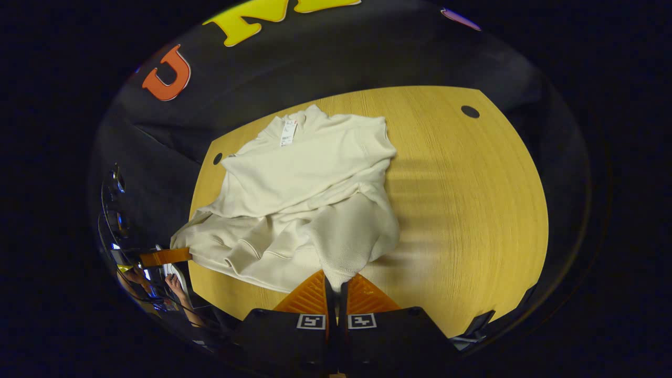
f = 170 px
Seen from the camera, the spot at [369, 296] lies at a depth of 9.3 cm.
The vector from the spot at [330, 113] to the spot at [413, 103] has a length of 24.0 cm.
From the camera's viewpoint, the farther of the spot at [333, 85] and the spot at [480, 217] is the spot at [333, 85].
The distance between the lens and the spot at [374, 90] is 42.6 cm.
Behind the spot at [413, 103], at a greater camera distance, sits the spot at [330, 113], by 7.0 cm.
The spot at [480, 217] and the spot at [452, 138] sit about 20.5 cm from each other.
